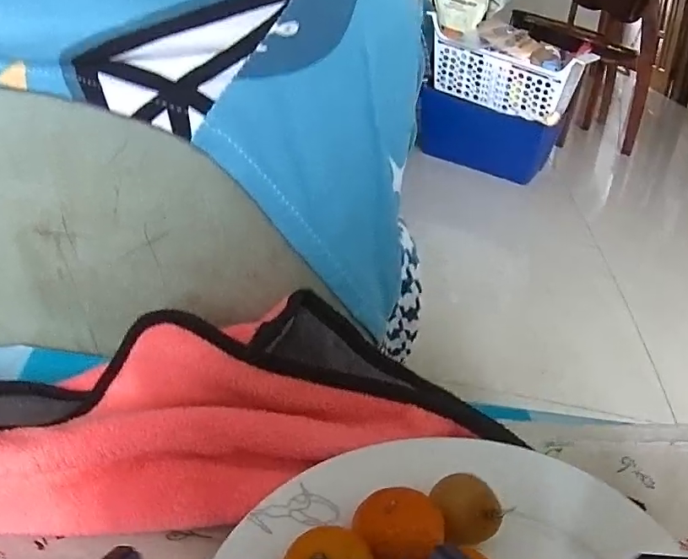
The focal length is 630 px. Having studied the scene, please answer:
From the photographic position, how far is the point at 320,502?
9.01 inches

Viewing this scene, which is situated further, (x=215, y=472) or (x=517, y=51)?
(x=517, y=51)

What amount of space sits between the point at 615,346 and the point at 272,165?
36.14 inches

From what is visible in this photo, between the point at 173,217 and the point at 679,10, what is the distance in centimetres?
486.1

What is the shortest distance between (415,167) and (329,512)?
149.0cm

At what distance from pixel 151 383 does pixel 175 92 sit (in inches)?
5.07

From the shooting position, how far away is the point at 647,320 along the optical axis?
44.68 inches

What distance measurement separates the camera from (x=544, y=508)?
240mm

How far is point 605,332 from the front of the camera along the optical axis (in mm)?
1066

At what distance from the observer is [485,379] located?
900mm

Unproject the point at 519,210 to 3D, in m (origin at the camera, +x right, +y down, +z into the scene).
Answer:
(0.431, -0.180, 1.514)

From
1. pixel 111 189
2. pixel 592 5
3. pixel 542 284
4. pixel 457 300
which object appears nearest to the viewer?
pixel 111 189

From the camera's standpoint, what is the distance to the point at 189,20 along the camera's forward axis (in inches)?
9.91

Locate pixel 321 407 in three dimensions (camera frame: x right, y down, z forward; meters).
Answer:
(-0.009, 0.053, 0.258)

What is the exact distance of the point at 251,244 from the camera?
29.8 cm

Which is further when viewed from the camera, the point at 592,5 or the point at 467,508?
the point at 592,5

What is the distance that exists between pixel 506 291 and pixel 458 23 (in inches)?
31.71

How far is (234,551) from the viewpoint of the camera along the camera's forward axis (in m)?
0.203

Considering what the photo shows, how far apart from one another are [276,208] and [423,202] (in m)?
1.210

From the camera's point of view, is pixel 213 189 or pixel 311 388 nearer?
pixel 311 388

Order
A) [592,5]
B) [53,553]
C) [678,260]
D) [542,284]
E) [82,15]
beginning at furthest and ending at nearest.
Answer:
[592,5] → [678,260] → [542,284] → [82,15] → [53,553]

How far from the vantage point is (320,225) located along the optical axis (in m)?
0.291

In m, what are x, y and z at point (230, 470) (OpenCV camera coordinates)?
(-0.045, 0.075, 0.237)
